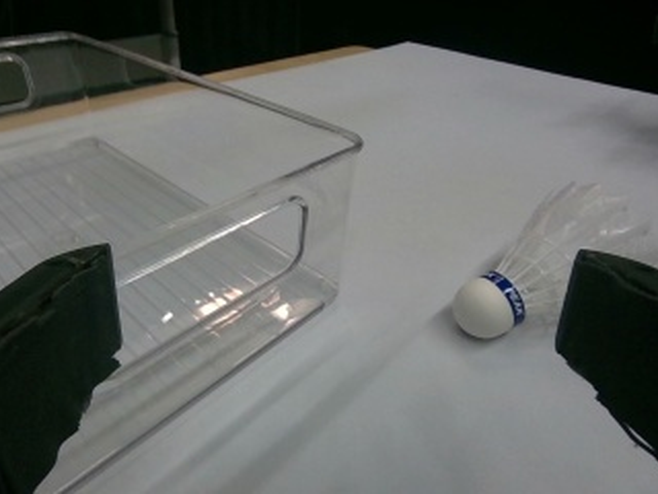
Where along the depth axis is the spot at pixel 539,184, counting from the camera?
The camera is 33.7 cm from the spot at pixel 539,184.

Give me the range from the camera to the spot at pixel 110,147.
Estimated at 32.1 cm.

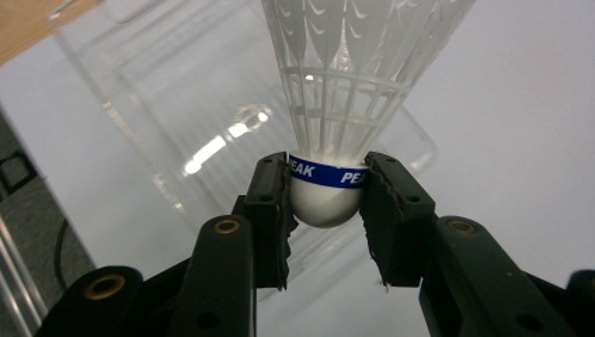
Where along the depth axis is the spot at pixel 163,104, counting from the camera?
The camera is 28.5 cm from the spot at pixel 163,104.

Give me the range from the camera to the spot at pixel 543,249.
Estimated at 26.1 cm.

